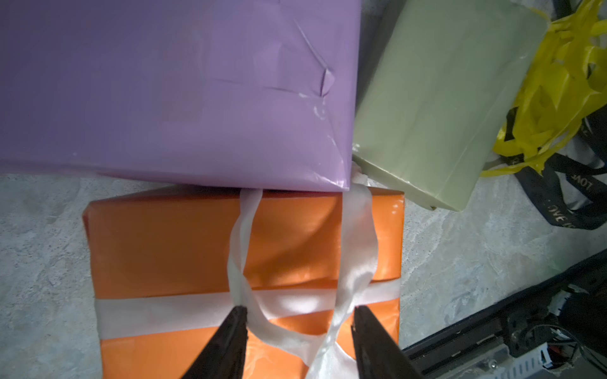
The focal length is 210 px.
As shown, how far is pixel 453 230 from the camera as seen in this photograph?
10.76 inches

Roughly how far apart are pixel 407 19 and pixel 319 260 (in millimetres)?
199

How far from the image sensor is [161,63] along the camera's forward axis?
0.278 ft

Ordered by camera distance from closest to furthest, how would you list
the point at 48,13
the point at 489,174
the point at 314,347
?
1. the point at 48,13
2. the point at 314,347
3. the point at 489,174

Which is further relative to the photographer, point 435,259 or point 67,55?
point 435,259

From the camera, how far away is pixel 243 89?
0.091 meters

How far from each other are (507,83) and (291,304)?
0.261m

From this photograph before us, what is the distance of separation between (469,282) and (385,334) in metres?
0.298

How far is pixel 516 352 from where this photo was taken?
299mm

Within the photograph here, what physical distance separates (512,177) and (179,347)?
1.320ft

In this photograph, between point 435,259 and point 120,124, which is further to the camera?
point 435,259

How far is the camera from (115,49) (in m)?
0.081

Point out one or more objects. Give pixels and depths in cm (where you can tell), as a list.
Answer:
- black ribbon (555, 210)
- big purple box (163, 81): 8.6 cm
- olive-green box (427, 98): 18.7 cm
- white ribbon (358, 262): 12.3 cm
- orange box (163, 242): 11.8 cm

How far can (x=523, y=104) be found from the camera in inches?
9.90

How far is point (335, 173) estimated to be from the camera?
10.2 cm

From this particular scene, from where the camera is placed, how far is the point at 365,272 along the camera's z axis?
12.2 cm

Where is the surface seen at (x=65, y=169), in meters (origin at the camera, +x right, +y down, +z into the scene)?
(-0.095, -0.009, 0.087)

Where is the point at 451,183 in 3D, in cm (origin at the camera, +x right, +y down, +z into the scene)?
(14.1, -0.8, 19.7)
